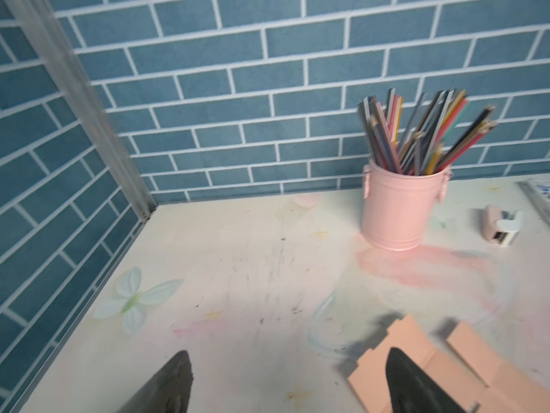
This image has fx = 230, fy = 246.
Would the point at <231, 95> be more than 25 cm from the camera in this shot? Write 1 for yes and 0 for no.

1

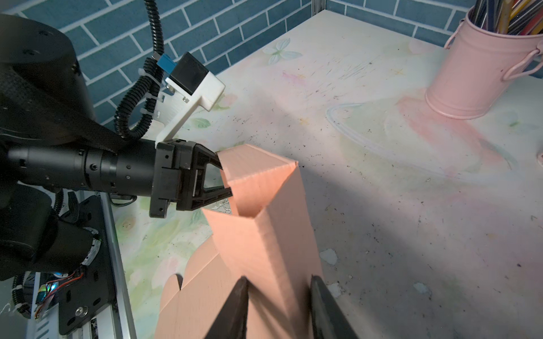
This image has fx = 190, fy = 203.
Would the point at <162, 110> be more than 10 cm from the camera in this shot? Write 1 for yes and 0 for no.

1

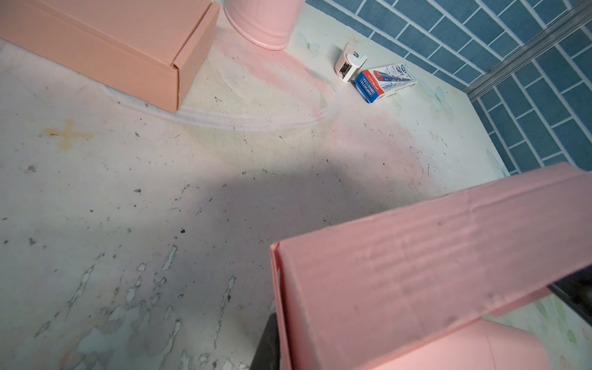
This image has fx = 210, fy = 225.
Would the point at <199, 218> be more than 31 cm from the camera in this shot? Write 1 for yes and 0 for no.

0

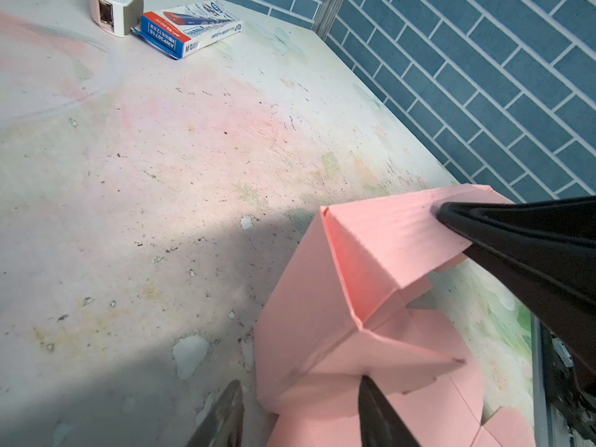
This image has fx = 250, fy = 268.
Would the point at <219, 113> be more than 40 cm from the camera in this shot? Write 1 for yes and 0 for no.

0

